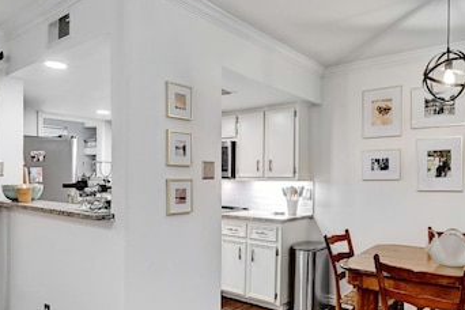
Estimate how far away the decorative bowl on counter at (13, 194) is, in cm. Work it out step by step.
Edge pixels: (2, 193), (43, 191)
Actual size: about 32.4 cm
Size in the image = sqrt((43 - 2)^2 + (193 - 191)^2) = 41 px
Focal length: about 400 px
Distance = focal length * actual size / size in the image = 400 * 32.4 / 41 = 316.1 cm
